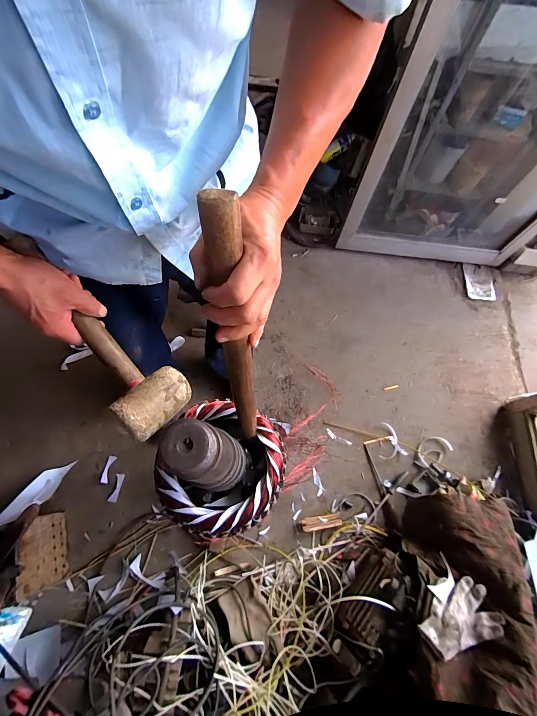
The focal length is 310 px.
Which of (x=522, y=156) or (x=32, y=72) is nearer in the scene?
(x=32, y=72)

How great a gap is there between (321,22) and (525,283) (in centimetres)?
169.7

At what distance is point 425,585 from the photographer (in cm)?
78.6

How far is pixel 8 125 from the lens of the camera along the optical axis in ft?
0.647

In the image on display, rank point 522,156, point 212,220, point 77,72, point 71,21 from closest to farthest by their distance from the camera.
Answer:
point 71,21 < point 77,72 < point 212,220 < point 522,156

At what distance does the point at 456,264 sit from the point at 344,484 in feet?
3.839

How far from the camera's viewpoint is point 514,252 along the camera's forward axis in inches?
54.62

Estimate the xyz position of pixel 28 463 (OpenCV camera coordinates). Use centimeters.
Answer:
(-81.9, 36.1, 106.0)

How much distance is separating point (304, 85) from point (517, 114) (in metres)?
1.259

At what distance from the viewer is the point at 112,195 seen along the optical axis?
257mm

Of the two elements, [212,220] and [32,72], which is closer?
[32,72]

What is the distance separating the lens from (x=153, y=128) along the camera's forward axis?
0.239 meters

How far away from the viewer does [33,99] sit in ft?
0.609

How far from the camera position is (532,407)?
3.593 feet

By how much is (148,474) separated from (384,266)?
1362mm

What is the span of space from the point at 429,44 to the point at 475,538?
4.236ft

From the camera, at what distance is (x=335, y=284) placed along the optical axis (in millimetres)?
1413

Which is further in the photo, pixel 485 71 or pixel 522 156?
pixel 522 156

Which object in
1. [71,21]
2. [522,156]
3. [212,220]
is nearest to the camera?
[71,21]

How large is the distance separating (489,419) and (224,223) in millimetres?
1349

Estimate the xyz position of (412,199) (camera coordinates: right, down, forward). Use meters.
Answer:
(0.632, -0.694, 1.363)

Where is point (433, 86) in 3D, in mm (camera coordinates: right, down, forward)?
(535, -885, 1010)

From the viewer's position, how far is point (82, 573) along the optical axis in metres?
0.965
